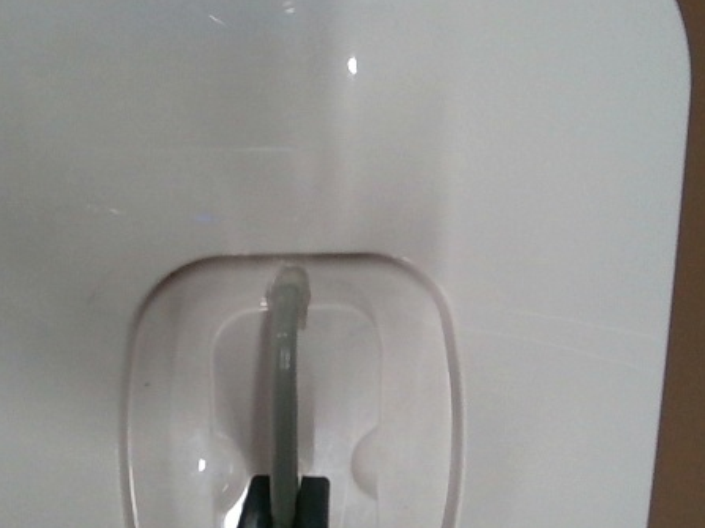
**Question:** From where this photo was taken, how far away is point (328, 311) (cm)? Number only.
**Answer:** 16.4

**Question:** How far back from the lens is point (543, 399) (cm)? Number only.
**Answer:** 17.7

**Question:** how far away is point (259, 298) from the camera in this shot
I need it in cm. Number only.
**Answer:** 15.9

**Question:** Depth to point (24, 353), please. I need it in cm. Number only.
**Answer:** 15.5

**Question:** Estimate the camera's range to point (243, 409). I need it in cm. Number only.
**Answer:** 16.0

